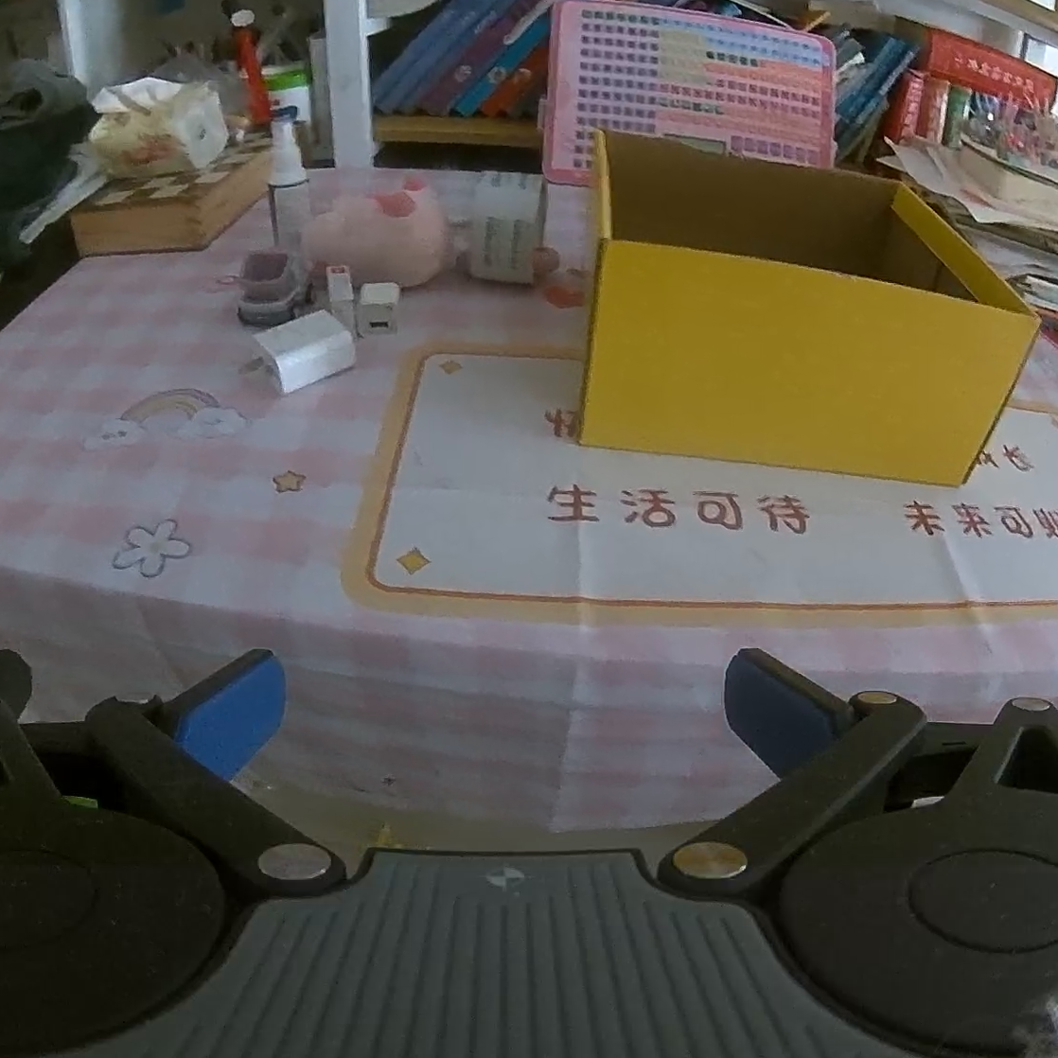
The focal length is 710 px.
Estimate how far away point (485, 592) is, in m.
0.301
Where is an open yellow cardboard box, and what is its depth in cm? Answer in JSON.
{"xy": [790, 361], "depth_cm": 32.2}
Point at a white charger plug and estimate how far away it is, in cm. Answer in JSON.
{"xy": [303, 351], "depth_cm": 39.4}
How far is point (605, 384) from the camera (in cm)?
34.6
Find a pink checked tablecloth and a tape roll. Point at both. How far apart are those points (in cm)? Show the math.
Pink checked tablecloth: at (80, 502), depth ≈ 33.1 cm
Tape roll: at (511, 228), depth ≈ 45.5 cm
Difference in the image plane ≈ 29.5 cm
Depth difference = 45.5 − 33.1 = 12.4 cm
Total distance = √(difference in the image plane² + depth difference²) = √(29.5² + 12.4²) = 32.0 cm
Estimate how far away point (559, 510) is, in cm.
33.9
